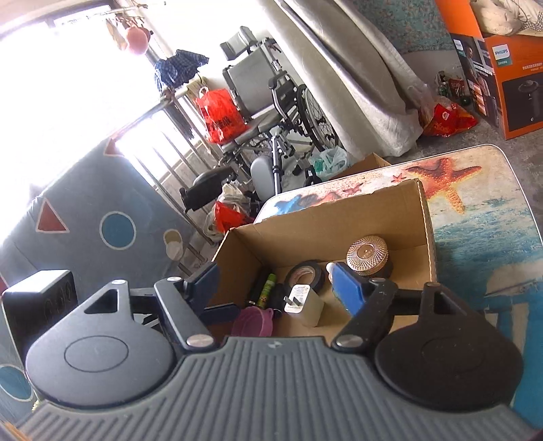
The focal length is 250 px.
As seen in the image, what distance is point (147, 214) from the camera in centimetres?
139.5

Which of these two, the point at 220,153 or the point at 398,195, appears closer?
the point at 398,195

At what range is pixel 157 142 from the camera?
1617mm

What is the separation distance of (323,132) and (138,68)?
1656 mm

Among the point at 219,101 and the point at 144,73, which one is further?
the point at 144,73

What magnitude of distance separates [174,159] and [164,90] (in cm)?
54.1

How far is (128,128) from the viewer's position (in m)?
1.401

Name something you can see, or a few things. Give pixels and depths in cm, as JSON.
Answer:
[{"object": "starfish-printed cover", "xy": [475, 217], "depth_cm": 29.5}]

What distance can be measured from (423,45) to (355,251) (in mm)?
1725

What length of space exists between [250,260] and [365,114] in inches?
41.14

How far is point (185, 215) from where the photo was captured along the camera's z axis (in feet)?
5.425

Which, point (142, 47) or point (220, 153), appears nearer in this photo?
point (142, 47)

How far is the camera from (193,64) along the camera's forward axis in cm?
135.5

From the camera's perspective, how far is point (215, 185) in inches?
49.14

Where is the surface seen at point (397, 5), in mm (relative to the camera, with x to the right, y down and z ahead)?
(812, -1325, 1125)

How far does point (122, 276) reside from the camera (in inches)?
46.46

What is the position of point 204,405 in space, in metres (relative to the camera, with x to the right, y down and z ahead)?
(-0.013, 0.037, 0.035)

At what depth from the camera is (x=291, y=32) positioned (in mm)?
977
